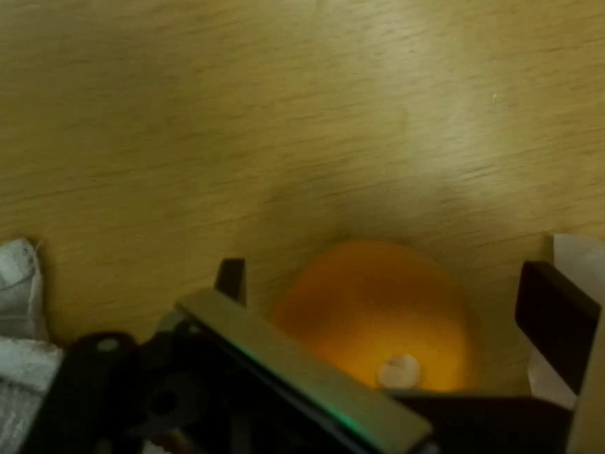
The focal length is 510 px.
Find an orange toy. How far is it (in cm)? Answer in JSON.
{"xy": [373, 309], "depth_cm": 15.8}
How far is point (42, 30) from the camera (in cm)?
18.2
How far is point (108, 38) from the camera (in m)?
0.18
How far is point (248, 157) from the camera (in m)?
0.20
